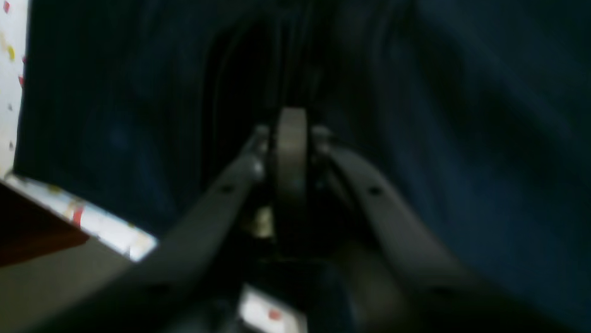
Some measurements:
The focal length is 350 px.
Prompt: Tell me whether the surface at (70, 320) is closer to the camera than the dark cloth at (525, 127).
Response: yes

